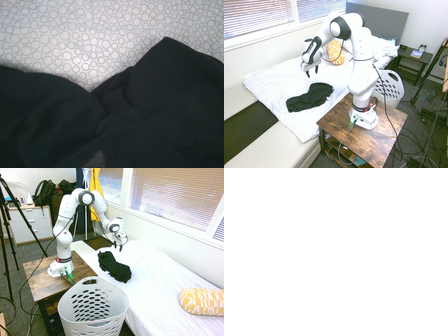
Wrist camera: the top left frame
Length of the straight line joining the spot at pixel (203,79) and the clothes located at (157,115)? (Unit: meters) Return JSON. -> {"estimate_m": 0.104}
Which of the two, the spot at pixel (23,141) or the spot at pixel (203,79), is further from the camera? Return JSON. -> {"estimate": "spot at pixel (203,79)"}
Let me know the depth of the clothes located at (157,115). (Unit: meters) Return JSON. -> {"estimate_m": 0.328}
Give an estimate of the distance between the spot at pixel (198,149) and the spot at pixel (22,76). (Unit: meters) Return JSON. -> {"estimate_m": 0.296}
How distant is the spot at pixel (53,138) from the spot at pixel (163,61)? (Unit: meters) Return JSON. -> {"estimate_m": 0.213}
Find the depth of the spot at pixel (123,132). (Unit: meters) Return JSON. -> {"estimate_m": 0.321}
